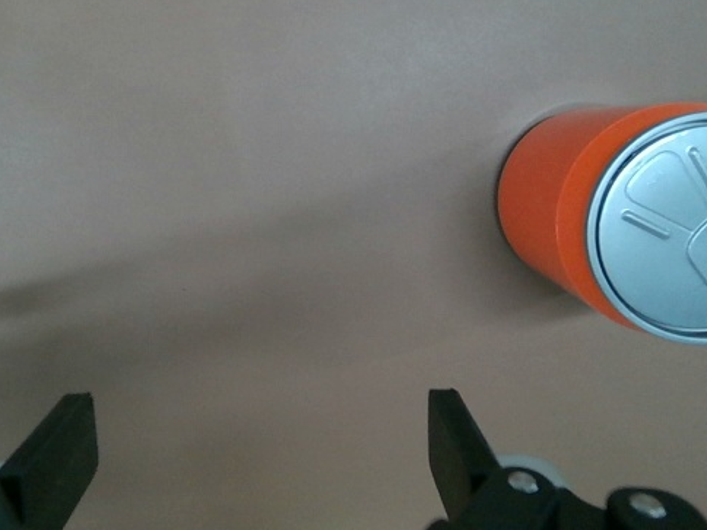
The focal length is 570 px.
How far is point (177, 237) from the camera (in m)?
0.63
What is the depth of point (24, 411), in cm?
66.8
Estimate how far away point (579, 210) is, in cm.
41.2
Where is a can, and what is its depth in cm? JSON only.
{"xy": [633, 205], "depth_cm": 39.5}
